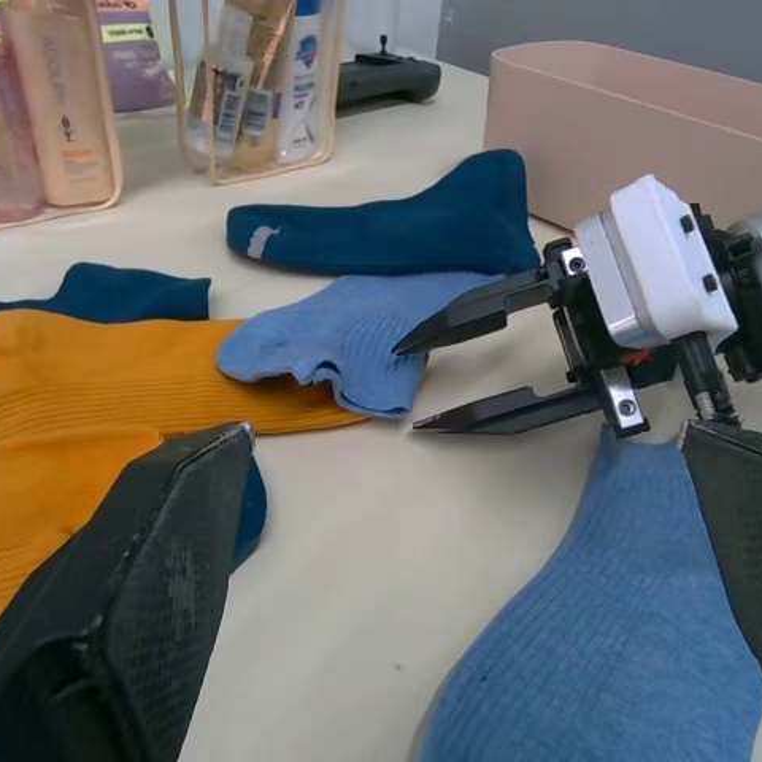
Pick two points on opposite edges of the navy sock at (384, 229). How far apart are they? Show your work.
True span ≈ 18.2 cm
Edges: (237, 252), (526, 208)
Span in pixels = √((526 - 237)² + (252 - 208)²) = 292 px
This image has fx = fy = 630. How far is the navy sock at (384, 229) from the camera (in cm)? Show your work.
Depth = focal length × true span / span in pixels = 630 × 18.2 / 292 = 39.3 cm
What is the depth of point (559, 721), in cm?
17.6
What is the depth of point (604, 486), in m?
0.250
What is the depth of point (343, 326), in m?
0.308
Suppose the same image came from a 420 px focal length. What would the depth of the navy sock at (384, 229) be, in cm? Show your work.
Depth = focal length × true span / span in pixels = 420 × 18.2 / 292 = 26.2 cm
